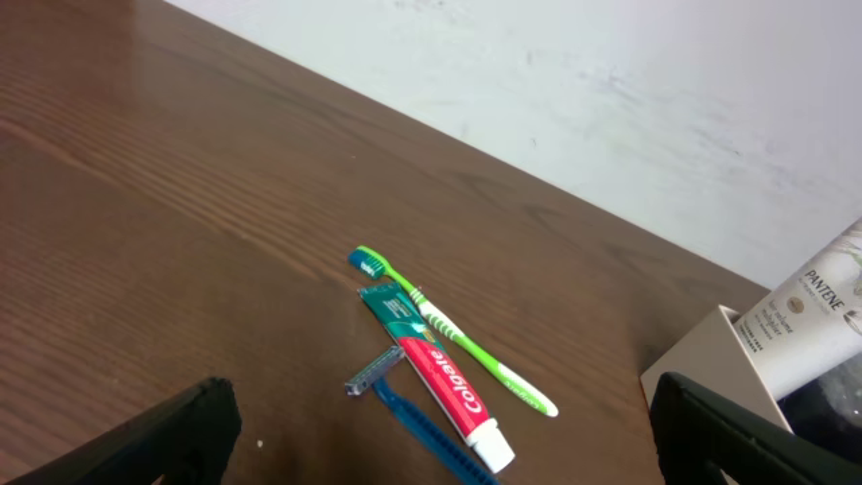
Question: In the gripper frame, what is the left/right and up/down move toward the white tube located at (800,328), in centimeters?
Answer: right by 21.7 / down by 8.5

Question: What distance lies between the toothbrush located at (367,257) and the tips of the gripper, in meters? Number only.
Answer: 0.244

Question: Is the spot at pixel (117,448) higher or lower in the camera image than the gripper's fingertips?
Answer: lower

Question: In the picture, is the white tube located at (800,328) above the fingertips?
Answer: yes

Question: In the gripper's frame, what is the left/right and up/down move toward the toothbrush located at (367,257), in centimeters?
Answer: left by 5.1 / down by 8.4

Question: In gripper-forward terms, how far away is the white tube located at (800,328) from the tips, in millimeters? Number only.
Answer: 138

